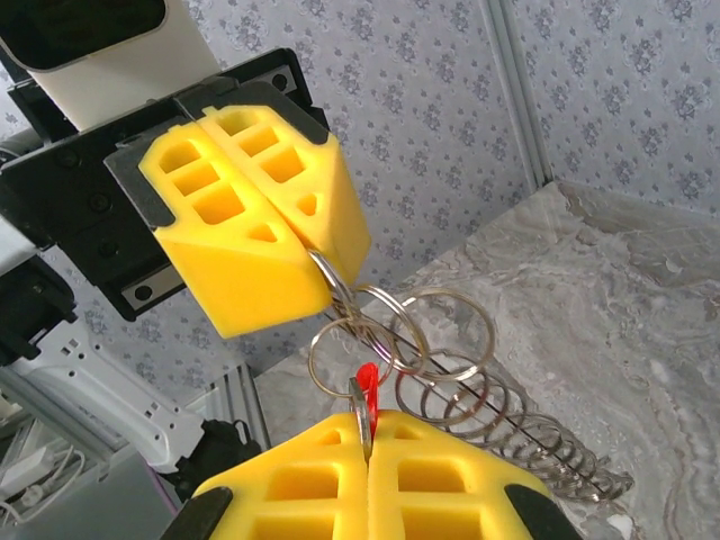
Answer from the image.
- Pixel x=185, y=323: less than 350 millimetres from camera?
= No
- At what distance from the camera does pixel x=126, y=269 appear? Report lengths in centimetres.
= 14.9
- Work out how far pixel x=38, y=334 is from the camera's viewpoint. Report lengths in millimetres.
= 420
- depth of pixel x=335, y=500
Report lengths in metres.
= 0.061
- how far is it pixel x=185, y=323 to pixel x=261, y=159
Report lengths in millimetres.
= 747
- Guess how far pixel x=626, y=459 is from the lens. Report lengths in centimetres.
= 43.1
